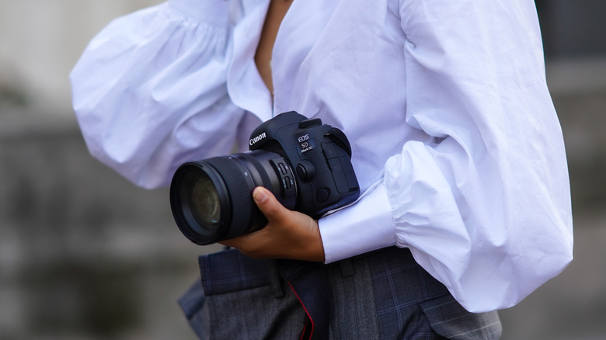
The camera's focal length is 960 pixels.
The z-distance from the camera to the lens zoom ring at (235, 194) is 936 mm.
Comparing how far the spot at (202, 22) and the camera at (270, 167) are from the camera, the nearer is the camera at (270, 167).
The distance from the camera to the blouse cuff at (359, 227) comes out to 981 mm.
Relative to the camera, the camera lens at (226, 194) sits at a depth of 933 mm.
